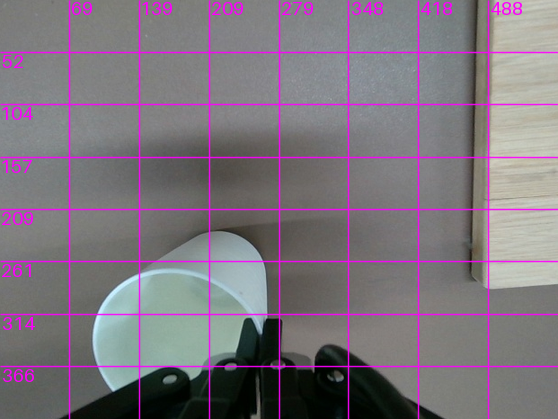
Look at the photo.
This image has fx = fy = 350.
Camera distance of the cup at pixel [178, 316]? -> 200 mm.
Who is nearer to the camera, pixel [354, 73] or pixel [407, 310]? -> Pixel [354, 73].
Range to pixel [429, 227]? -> 209 mm.
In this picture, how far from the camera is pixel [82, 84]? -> 197 mm.
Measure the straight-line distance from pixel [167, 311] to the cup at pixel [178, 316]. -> 8 mm.
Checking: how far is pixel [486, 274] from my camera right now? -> 200 mm.
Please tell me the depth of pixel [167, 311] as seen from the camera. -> 195 mm.
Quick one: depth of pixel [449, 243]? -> 210 mm.
